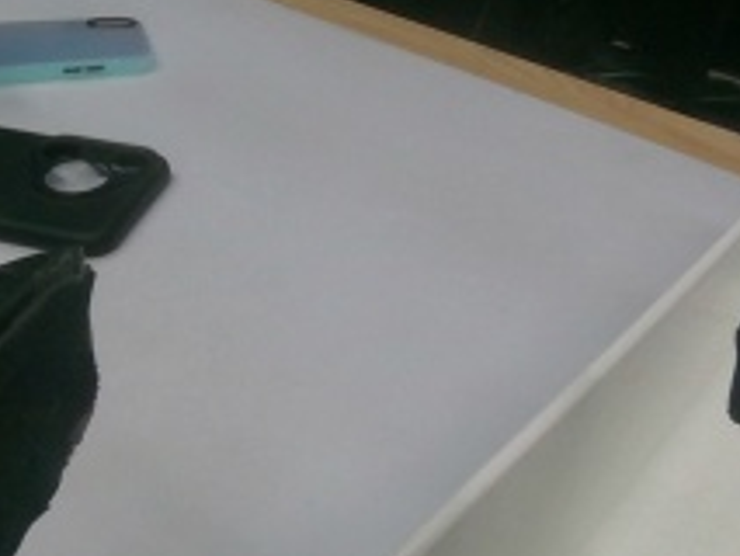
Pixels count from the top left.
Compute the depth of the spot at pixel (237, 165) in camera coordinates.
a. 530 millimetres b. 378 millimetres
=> b
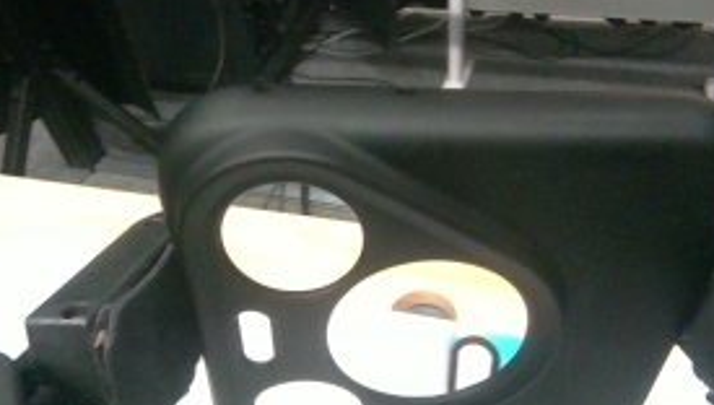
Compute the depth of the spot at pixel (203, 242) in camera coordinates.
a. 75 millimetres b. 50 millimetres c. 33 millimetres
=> a
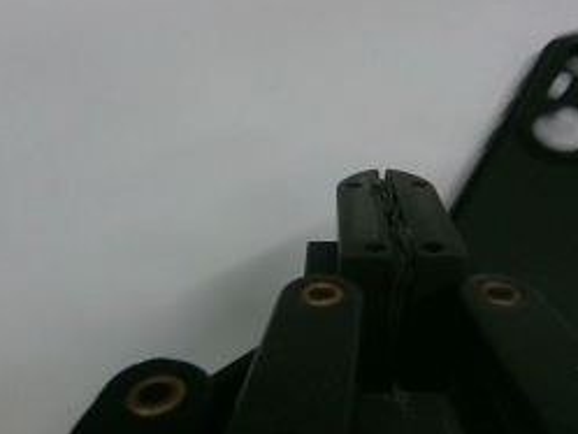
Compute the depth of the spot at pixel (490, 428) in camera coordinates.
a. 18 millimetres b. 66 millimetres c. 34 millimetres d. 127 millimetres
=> b
